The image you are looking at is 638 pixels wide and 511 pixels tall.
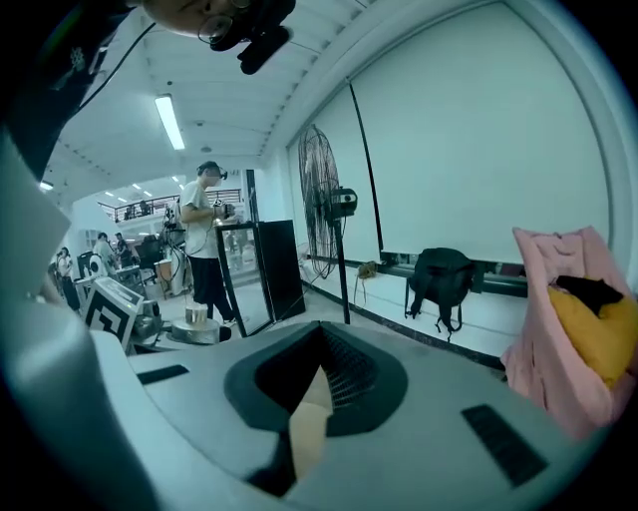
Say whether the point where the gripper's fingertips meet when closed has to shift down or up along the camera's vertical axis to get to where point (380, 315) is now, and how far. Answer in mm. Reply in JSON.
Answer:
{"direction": "down", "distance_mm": 543}

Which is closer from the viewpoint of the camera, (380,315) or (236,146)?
(380,315)

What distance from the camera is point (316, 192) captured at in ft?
2.507

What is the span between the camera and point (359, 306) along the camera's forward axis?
57.53 inches

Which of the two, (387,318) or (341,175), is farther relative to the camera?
(341,175)

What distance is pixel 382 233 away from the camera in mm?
1371

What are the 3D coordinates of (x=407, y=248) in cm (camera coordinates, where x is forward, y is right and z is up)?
(118.3, 71.1, 1.7)

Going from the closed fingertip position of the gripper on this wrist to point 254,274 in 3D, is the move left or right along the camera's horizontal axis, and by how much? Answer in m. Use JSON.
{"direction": "left", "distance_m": 0.660}

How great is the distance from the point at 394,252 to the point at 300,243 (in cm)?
176.6

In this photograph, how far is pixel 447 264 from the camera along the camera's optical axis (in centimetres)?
75.8

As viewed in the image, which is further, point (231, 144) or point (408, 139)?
point (231, 144)

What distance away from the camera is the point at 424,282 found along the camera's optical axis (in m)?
0.873

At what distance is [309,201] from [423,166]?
0.891m

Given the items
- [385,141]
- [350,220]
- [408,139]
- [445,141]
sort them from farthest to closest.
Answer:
[350,220] > [385,141] > [408,139] > [445,141]

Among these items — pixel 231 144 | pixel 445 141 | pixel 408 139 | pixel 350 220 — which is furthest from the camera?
pixel 231 144

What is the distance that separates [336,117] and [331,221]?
5.114 feet

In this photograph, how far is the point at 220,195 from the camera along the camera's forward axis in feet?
15.768

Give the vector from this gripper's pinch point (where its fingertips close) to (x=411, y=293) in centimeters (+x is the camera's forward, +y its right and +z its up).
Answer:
(87.9, 64.6, -26.8)

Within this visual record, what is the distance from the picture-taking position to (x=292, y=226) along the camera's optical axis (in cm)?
150.9

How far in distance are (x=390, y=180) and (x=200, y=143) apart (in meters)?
3.257

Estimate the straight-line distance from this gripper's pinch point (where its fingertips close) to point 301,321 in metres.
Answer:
1.575

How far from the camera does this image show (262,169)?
10.497 ft

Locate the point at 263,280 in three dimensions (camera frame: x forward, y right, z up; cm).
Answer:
(141.6, -59.7, -30.7)

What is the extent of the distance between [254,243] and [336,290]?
41.81 inches

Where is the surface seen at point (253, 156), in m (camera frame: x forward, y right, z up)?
(2.976, -1.628, 2.182)

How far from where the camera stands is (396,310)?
1.097 m

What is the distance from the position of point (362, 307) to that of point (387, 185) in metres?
1.187
